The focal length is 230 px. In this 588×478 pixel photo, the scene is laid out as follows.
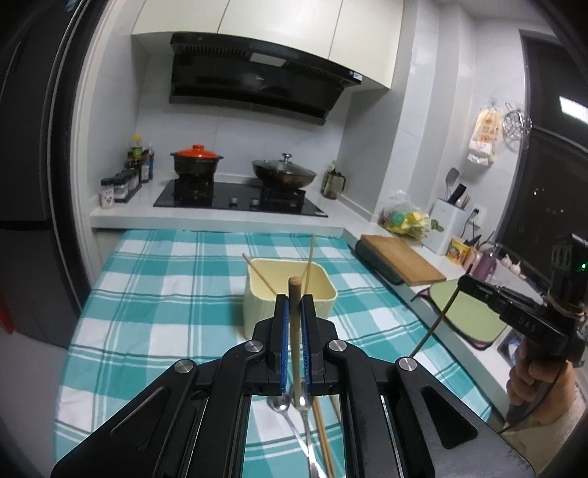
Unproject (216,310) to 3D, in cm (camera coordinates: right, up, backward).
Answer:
(-16.5, -14.7, -46.2)

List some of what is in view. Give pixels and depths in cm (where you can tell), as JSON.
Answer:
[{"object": "cream utensil holder", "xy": [256, 308], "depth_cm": 36.8}, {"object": "teal checked cloth", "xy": [154, 293], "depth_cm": 44.7}, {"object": "wooden chopstick", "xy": [295, 285]}, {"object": "green mat", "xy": [471, 316], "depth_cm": 48.6}, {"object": "wooden cutting board", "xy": [404, 258], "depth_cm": 73.7}]

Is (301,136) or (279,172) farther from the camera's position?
(301,136)

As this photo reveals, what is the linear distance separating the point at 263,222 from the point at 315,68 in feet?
2.404

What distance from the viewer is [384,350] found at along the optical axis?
17.50 inches

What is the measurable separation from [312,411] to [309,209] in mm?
867

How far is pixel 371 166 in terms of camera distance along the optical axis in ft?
3.567

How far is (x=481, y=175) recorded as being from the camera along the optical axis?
77.4 centimetres

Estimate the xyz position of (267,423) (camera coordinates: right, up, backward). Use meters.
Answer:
(-0.037, -0.275, -0.265)

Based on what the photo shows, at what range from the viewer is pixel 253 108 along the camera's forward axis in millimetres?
1072

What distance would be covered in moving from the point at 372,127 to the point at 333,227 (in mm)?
635

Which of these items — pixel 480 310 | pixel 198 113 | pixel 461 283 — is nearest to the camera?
pixel 461 283

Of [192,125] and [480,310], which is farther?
[192,125]

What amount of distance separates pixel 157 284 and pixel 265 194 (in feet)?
2.329

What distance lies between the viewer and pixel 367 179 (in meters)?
1.127

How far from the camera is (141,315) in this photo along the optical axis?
1.251 ft

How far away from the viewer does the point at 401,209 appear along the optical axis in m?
0.979

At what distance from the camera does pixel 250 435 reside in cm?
24.1
